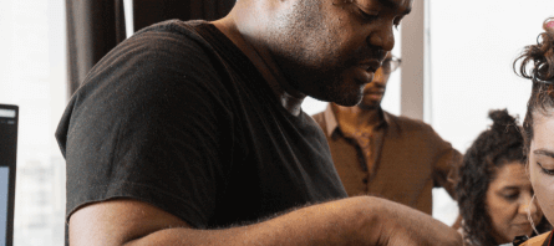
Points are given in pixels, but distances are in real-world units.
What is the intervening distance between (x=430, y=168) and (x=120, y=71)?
2190 mm

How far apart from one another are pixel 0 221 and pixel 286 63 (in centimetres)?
154

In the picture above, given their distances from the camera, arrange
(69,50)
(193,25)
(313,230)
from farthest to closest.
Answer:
(69,50), (193,25), (313,230)

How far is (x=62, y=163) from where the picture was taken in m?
3.19

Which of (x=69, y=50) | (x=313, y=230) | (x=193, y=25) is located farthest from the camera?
(x=69, y=50)

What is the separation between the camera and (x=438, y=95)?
11.4 feet

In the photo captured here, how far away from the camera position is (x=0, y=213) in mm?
2347

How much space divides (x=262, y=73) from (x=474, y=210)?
4.51 feet

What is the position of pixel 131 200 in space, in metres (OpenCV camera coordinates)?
(-0.14, 0.08, 0.74)

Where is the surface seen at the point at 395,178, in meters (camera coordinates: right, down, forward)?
(0.45, 0.21, 2.84)

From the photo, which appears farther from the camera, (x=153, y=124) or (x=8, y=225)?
(x=8, y=225)

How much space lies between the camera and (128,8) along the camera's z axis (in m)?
3.56

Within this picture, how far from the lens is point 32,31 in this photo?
3.23 m

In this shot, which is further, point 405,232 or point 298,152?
point 298,152

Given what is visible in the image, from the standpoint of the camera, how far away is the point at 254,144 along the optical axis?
3.13ft

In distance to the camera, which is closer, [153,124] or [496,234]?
[153,124]

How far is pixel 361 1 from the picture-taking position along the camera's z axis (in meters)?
1.03

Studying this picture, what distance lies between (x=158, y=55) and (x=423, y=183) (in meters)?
2.15

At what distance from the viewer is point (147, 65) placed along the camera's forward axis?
84 centimetres

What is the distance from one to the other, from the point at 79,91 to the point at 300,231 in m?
0.33

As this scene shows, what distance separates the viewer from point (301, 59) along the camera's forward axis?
3.51 ft

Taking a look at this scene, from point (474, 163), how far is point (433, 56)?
1.25 m

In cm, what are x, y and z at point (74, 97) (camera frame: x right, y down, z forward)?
(-23, -3, 91)
